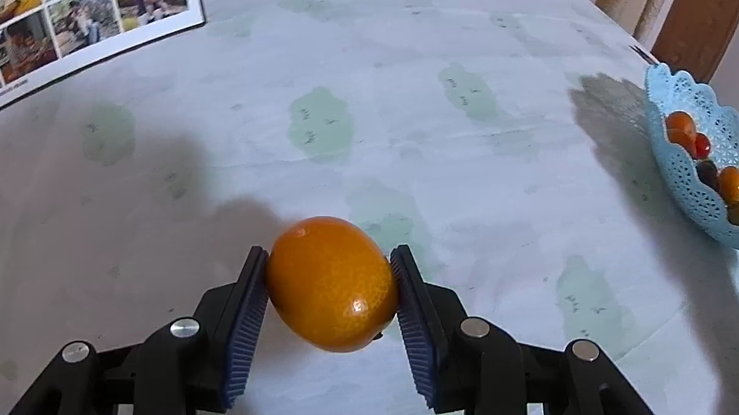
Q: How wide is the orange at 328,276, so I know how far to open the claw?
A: 0.035m.
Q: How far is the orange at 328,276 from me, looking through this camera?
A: 0.099m.
